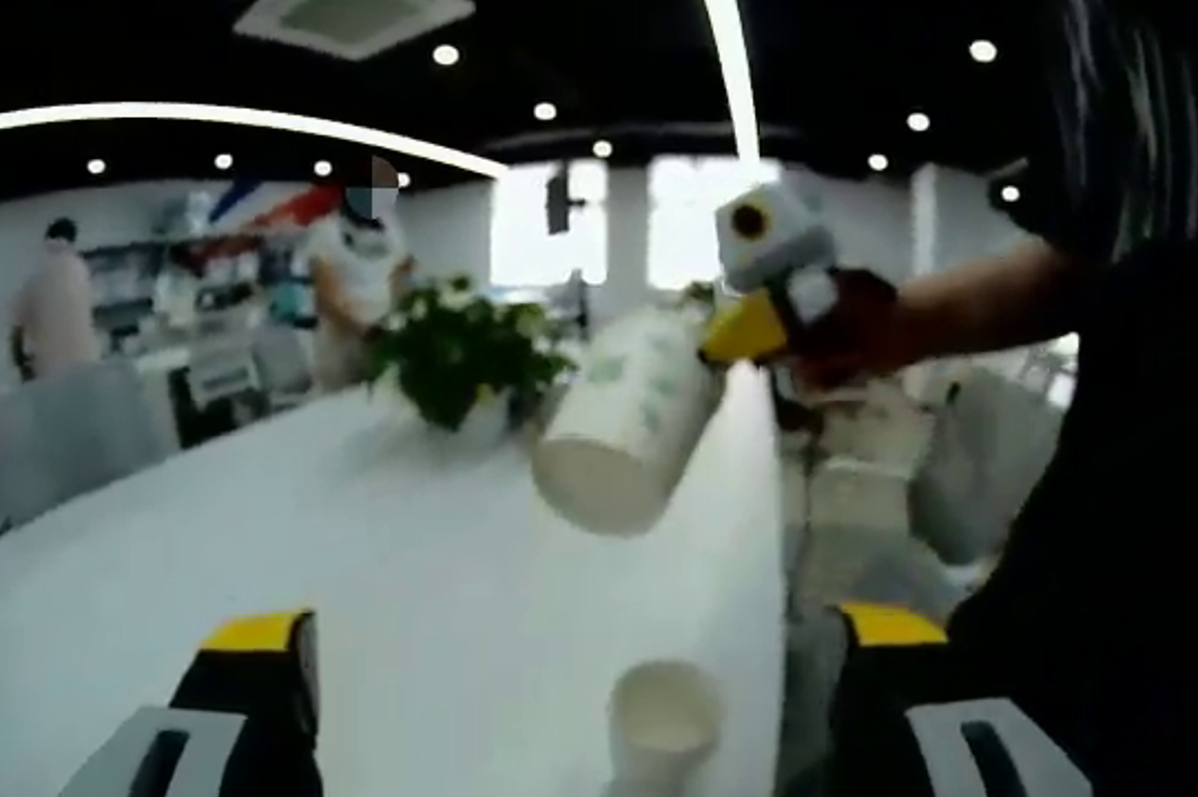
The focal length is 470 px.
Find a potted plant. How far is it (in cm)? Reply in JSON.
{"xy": [459, 350], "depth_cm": 76.5}
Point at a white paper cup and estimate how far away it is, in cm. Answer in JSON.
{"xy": [667, 705], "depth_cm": 24.1}
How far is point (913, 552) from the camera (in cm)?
31.5
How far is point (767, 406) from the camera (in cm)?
118.9
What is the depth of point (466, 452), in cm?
89.7
